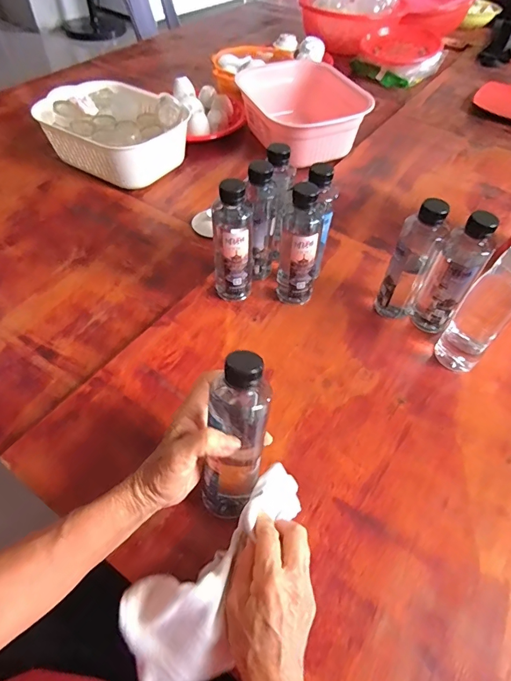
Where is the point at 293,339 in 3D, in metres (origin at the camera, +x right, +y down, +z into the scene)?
(0.053, -0.002, 0.568)

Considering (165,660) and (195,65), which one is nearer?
(165,660)

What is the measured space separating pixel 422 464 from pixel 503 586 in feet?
0.42

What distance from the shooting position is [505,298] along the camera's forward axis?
0.46 metres

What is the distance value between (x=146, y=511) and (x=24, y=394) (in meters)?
0.27

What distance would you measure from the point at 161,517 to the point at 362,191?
2.230ft

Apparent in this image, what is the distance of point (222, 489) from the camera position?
38.9 cm

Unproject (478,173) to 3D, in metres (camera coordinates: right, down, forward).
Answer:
(0.471, -0.353, 0.862)

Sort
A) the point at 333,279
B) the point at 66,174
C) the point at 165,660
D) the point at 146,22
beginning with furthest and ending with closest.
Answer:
the point at 146,22 → the point at 66,174 → the point at 333,279 → the point at 165,660

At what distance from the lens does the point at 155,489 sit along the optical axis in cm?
34.2

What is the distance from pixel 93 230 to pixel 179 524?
54.3 cm

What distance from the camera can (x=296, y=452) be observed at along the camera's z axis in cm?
46.9

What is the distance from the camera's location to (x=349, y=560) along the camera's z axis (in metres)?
0.40

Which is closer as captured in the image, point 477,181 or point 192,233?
point 192,233

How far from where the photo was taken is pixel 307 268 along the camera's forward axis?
21.93 inches

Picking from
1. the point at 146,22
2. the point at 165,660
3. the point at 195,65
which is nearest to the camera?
the point at 165,660

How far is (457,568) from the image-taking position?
399 millimetres

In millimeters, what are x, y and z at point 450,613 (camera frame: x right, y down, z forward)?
(179, 252, 376)

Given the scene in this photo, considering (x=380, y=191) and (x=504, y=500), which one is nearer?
(x=504, y=500)

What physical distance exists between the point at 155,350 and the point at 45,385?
0.14m

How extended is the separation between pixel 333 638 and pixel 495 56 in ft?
5.13

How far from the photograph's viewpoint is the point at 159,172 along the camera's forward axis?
0.83m

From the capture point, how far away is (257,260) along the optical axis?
0.61 metres
